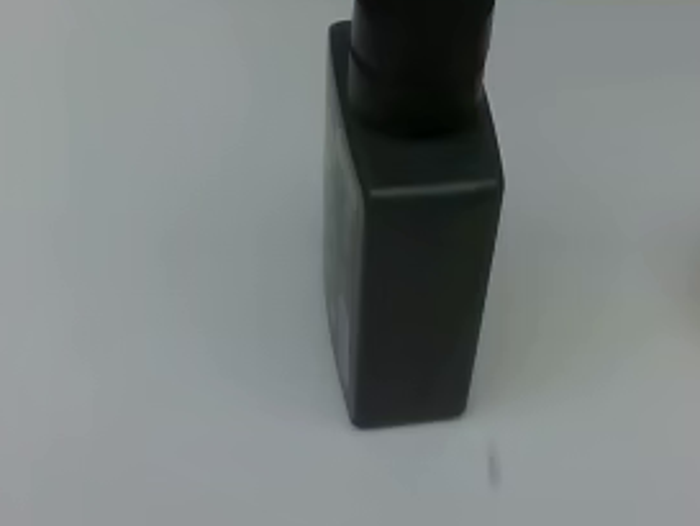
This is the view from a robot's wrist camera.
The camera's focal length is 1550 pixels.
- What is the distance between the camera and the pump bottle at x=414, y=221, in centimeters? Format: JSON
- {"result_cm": 34.7}
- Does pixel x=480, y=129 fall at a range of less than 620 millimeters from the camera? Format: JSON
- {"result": true}
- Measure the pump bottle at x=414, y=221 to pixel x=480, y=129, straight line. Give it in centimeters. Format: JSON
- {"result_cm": 2.6}
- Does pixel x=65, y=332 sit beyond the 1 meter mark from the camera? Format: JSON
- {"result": false}
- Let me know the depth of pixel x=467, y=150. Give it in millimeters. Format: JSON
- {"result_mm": 344}
